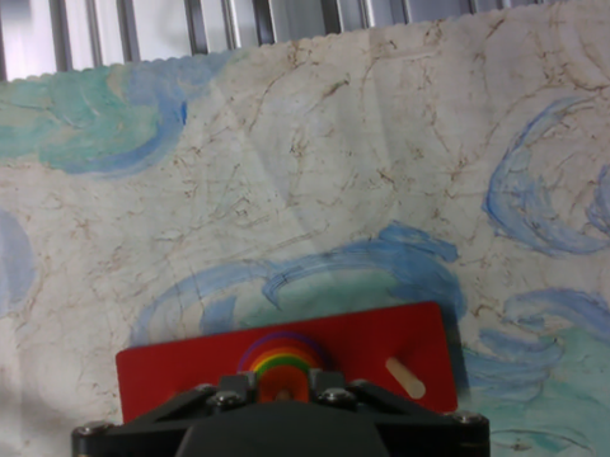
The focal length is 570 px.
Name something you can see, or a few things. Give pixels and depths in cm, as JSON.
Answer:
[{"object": "bare peg", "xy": [402, 378], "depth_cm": 27.3}]

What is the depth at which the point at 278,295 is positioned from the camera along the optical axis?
322 millimetres

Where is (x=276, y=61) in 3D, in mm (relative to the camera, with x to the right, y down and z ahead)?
(-16, -96, 330)

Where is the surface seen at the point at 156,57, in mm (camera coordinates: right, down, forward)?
(-86, -99, 332)

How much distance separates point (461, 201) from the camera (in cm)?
32.6

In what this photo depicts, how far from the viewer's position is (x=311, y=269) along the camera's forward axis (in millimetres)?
323

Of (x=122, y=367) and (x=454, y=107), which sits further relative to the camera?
(x=454, y=107)

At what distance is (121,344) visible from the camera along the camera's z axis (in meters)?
0.32

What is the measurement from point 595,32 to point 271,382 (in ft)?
0.87

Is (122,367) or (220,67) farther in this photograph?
(220,67)

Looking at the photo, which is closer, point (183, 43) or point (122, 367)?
point (122, 367)

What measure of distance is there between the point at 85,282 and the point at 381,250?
167 millimetres

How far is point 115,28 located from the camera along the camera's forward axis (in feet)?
1.09

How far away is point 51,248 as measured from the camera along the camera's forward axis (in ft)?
1.06

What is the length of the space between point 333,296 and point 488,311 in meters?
0.09

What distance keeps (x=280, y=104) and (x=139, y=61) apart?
86 mm

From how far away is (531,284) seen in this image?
322 millimetres

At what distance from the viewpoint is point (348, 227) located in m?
0.32
